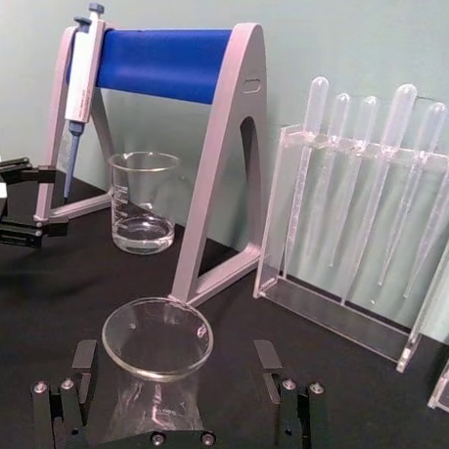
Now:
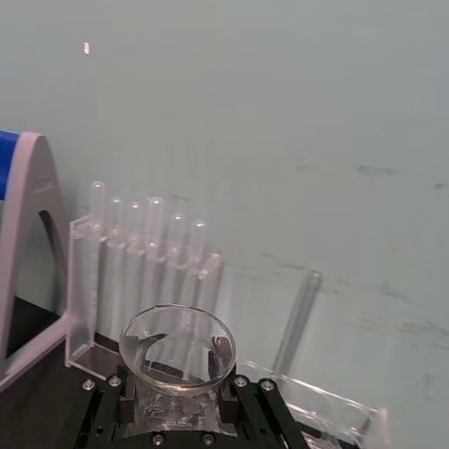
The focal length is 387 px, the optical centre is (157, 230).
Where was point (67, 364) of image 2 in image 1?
[256, 294]
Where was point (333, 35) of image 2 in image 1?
out of view
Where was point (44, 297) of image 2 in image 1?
[223, 230]
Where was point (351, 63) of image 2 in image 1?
out of view
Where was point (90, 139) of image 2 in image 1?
[301, 40]
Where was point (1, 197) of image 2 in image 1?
[208, 100]
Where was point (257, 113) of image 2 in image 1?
out of view
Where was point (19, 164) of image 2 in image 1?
[232, 59]
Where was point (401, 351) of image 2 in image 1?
out of view
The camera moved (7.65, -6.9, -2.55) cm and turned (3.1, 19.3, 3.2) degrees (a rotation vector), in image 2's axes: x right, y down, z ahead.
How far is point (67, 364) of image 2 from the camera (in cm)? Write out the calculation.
Match in image 1: (256, 294)
Lens distortion: small
Without the rotation = (256, 294) rotated by (-3.1, -19.3, -3.2) degrees = (128, 312)
Shift in x = 128 - 67 = 61 px
Pixels from centre = 128 - 157 = -29 px
Depth = (focal length * move right - pixels from centre * move ahead) / shift = (387 * 7.65 - (-29) * (-2.55)) / 61 = (2960.55 - 73.95) / 61 = 2886.6 / 61 = 47.3 cm
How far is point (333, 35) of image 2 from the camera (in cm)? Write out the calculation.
Match in image 1: out of view, so can't triangulate
Estimated depth ≈ 30.8 cm
